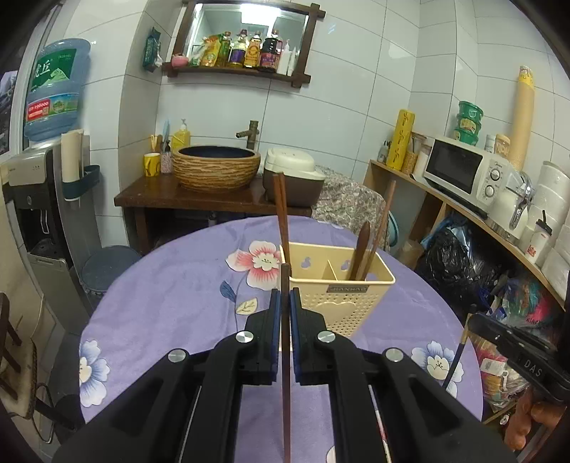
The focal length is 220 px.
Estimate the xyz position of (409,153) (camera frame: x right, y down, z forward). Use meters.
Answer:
(0.702, -0.486, 1.026)

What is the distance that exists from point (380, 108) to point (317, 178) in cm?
82.5

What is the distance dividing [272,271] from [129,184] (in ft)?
2.600

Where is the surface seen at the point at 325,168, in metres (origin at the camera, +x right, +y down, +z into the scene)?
(0.215, -0.379, 1.115)

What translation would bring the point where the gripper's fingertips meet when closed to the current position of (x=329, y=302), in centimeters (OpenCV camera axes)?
(5.2, 4.0, 11.7)

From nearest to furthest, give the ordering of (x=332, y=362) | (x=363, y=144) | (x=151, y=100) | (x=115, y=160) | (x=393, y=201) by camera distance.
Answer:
(x=332, y=362)
(x=115, y=160)
(x=151, y=100)
(x=363, y=144)
(x=393, y=201)

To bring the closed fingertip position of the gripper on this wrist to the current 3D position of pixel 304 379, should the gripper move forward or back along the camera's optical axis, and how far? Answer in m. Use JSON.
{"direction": "back", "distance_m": 0.064}

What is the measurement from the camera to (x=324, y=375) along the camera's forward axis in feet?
0.217

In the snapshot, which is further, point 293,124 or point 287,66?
point 293,124

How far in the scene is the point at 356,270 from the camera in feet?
0.978

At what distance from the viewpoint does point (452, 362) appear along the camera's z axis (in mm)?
285

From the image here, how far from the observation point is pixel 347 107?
1060 millimetres

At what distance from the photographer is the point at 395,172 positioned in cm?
102.7

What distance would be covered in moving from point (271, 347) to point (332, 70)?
1325 mm

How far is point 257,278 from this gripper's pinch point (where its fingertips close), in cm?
31.0

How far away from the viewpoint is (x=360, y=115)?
3.588 ft

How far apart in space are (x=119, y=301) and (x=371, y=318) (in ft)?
1.551

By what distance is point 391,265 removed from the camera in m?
0.560

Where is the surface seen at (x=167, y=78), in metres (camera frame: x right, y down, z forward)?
(-0.621, -0.848, 0.790)

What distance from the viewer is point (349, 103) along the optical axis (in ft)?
3.431

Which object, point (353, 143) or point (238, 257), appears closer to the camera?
point (238, 257)

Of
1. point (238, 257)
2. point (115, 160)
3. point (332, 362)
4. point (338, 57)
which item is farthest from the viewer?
point (338, 57)

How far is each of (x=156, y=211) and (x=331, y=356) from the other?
1.017 m

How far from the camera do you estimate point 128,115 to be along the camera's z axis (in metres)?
0.605

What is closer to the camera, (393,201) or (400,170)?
(400,170)

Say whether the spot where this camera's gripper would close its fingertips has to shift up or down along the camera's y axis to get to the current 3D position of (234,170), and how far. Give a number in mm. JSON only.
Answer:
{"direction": "up", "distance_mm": 288}

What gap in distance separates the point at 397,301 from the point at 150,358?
49.0cm
